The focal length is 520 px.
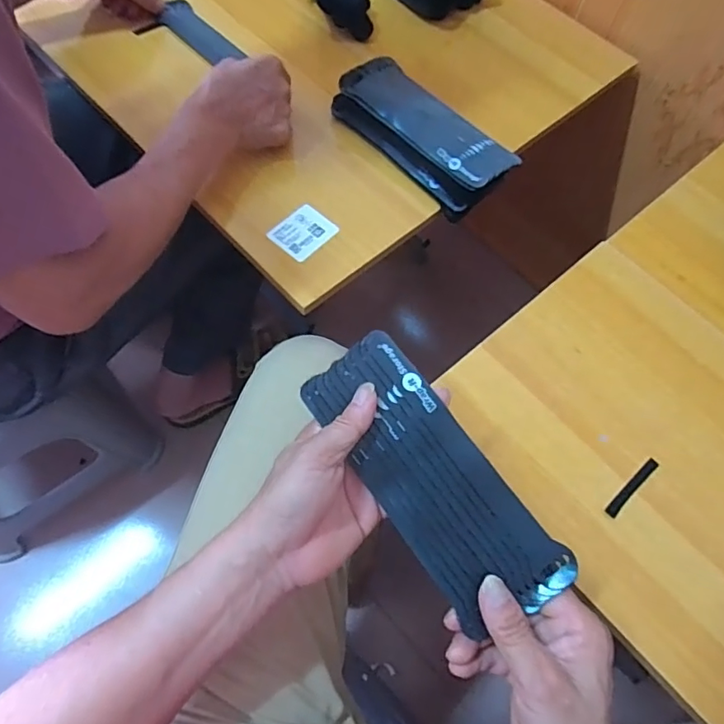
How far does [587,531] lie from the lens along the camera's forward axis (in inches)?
16.55

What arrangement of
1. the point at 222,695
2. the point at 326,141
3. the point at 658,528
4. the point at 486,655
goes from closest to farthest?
the point at 486,655 < the point at 222,695 < the point at 658,528 < the point at 326,141

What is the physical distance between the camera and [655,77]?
71.3 centimetres

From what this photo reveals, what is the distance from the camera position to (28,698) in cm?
30.0

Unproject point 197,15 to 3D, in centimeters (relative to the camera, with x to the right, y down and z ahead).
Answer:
(-21.0, -44.2, 66.5)

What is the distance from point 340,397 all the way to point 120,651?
0.20m

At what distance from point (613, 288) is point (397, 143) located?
0.918ft

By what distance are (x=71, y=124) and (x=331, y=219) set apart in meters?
0.35

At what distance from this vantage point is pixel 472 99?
65.7 cm

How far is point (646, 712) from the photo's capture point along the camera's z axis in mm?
507

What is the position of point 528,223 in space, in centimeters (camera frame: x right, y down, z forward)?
(32.3, -27.0, 101.4)

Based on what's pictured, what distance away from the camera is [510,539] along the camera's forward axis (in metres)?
0.33

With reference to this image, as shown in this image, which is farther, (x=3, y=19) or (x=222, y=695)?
(x=222, y=695)

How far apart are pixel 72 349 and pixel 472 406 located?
0.41m

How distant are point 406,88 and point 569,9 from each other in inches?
14.00

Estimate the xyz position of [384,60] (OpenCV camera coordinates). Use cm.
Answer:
(2.6, -34.5, 59.7)

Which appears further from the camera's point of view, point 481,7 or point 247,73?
point 481,7

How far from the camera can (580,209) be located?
0.93 meters

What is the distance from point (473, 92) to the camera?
0.66m

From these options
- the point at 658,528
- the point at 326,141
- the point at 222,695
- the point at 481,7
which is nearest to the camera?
the point at 222,695

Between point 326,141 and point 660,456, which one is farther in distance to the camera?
point 326,141

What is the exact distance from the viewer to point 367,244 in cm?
53.5

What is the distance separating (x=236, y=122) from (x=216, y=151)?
35 mm
